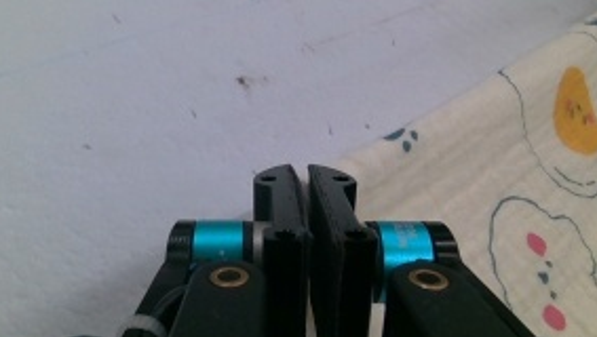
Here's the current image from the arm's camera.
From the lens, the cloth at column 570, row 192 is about 202 millimeters away.
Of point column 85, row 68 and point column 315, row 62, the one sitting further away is point column 315, row 62.
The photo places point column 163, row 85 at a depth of 168 millimeters.
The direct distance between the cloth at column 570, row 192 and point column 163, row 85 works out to 172 millimeters.
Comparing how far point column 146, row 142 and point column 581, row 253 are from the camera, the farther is point column 581, row 253.
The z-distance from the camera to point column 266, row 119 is 173 millimeters.
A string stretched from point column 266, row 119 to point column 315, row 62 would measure 44 millimeters.
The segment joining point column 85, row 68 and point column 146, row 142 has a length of 40 millimeters.
